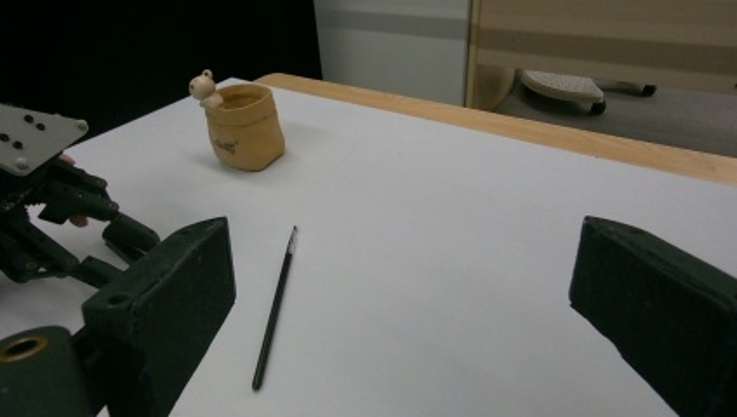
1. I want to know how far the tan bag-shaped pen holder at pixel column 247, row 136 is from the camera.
Around 40.0 centimeters.
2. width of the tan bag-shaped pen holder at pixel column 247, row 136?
Best guess: 7.3 centimeters.
